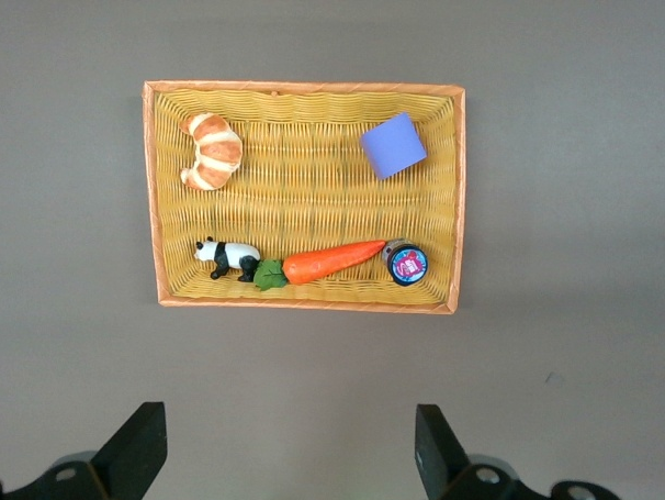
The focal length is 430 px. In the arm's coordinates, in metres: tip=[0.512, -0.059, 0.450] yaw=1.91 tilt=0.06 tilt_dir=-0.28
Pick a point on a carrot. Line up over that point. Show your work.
Carrot: at (303, 268)
Where the gripper would land: (319, 272)
Offset right in the image: about -0.022 m
Offset up in the image: about 0.007 m
Image right, in the arm's axes = (cos(yaw), sin(yaw)) = (cos(1.91), sin(1.91)) = (-0.333, 0.943)
Image up, in the arm's axes = (-sin(yaw), cos(yaw)) = (-0.943, -0.333)
Move = offset right * image right + offset up * image up = -0.022 * (-0.333, 0.943) + 0.007 * (-0.943, -0.333) = (0.001, -0.023) m
Target = tip + move = (0.512, -0.059) + (0.001, -0.023) = (0.513, -0.082) m
Length of the move = sqrt(0.001^2 + (-0.023)^2) = 0.023 m
Lined up before the move (within 0.02 m)? 0.023 >= 0.02, so no
